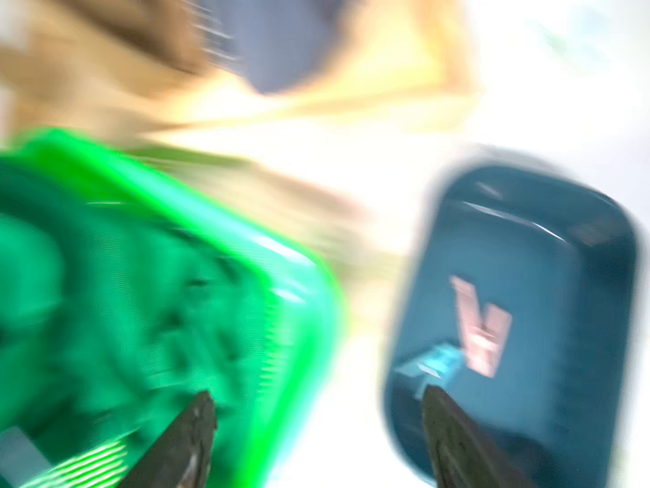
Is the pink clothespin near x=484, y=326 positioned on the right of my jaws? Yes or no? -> Yes.
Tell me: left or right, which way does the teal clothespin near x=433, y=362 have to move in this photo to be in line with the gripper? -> Left.
